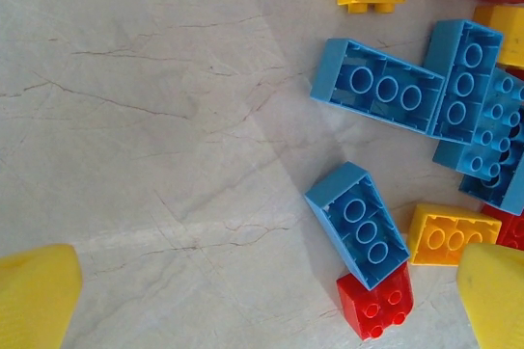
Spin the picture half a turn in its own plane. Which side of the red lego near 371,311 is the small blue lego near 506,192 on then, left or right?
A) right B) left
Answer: B)
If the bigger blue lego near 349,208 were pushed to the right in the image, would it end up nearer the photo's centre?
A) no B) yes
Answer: A)
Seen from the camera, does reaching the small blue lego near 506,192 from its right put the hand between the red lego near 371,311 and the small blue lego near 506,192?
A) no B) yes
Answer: A)
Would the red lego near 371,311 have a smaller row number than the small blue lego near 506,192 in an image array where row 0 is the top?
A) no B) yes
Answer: A)
